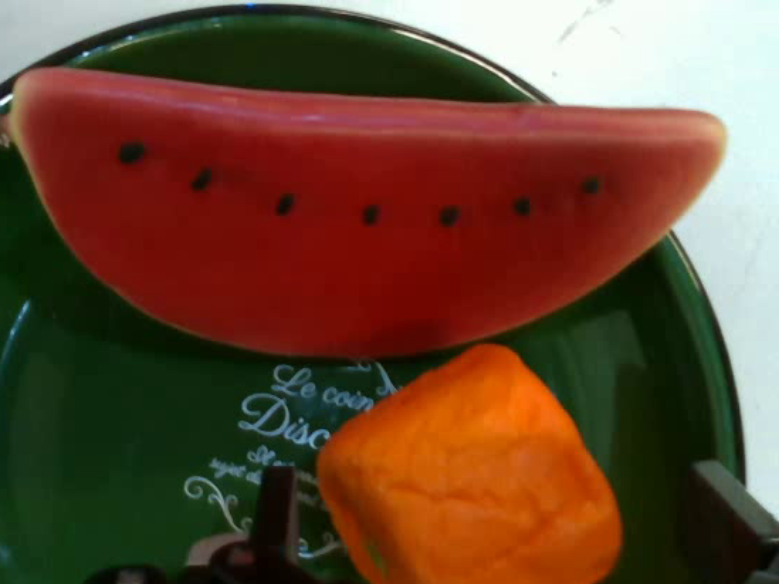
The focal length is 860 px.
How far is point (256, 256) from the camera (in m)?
0.192
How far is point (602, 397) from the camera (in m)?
0.243
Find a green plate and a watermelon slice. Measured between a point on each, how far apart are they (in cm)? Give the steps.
Green plate: at (58, 436), depth: about 22.4 cm
Watermelon slice: at (294, 223), depth: about 18.5 cm
Gap in the image plane: about 8.0 cm
Depth gap = 22.4 - 18.5 = 3.9 cm
Distance = sqrt(gap in the image plane^2 + depth gap^2) = sqrt(8.0^2 + 3.9^2) = 8.9 cm
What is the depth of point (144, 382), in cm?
23.1
